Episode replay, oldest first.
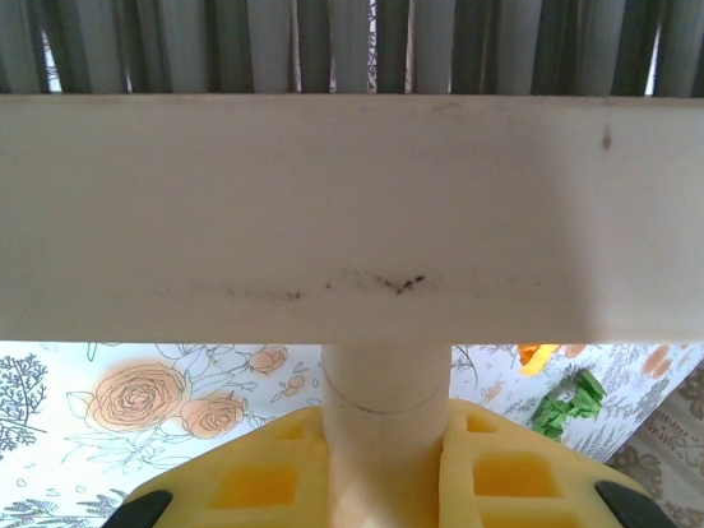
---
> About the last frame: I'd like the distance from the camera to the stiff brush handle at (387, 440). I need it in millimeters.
about 70 millimetres
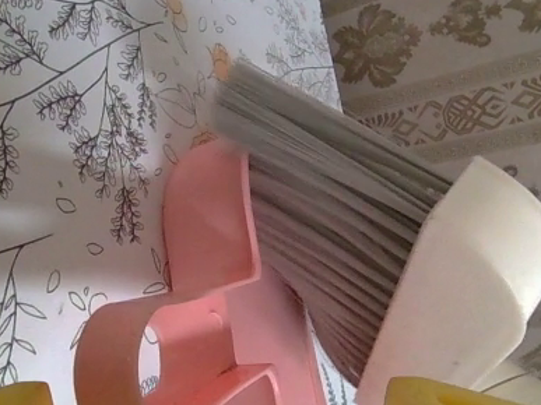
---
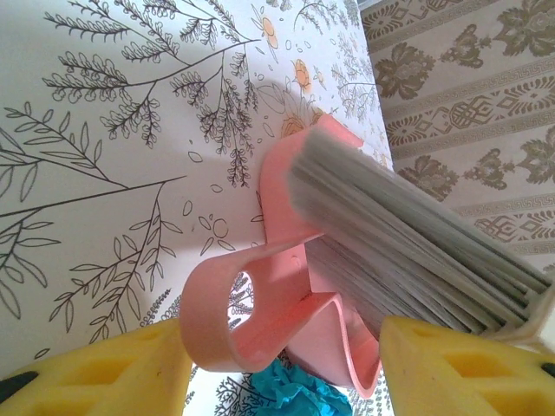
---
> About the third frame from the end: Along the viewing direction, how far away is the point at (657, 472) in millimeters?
about 627 millimetres
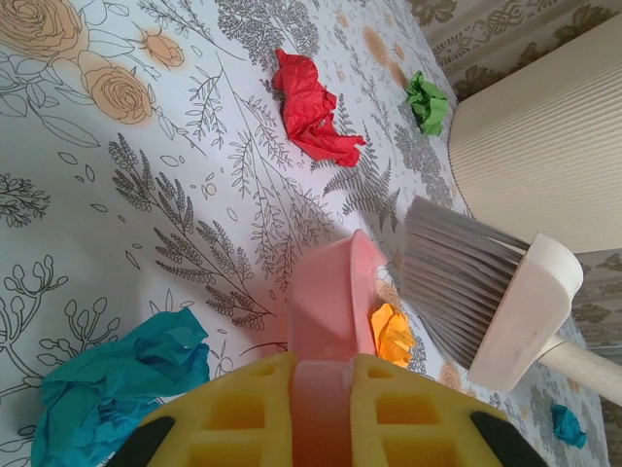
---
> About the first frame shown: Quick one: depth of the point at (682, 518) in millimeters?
about 594 millimetres
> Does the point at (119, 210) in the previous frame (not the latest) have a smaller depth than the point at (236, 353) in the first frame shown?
yes
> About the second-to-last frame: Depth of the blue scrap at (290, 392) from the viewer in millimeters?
about 130 millimetres
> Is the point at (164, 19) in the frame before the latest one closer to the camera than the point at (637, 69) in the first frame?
no
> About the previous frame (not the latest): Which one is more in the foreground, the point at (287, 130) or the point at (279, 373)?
the point at (279, 373)
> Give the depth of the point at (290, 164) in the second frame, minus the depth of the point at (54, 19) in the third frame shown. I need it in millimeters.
59 millimetres
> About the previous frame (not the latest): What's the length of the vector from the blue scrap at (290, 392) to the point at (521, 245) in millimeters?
about 376 millimetres
